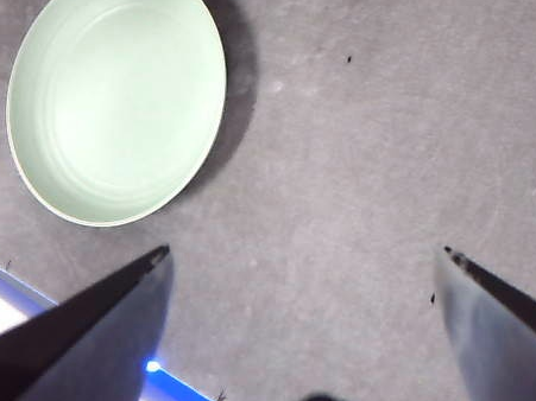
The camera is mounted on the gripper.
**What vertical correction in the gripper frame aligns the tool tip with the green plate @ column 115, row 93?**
It's 0.036 m down.

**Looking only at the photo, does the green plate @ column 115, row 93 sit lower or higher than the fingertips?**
The green plate @ column 115, row 93 is higher in the photo.

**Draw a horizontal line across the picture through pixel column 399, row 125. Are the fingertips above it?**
No.

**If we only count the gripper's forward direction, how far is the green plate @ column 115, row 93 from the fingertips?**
Around 0.315 m to go.

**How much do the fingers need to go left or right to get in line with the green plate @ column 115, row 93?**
That's 0.159 m to the left.

